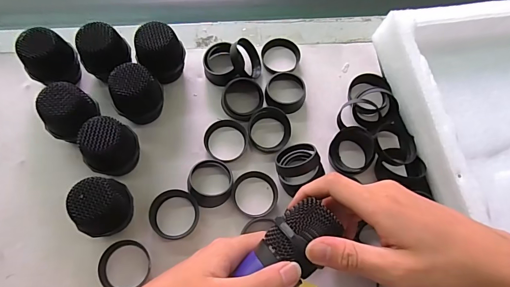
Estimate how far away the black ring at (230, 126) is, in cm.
35.2
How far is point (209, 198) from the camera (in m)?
0.33
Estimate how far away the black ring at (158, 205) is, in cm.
32.0
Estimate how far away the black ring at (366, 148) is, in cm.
34.8
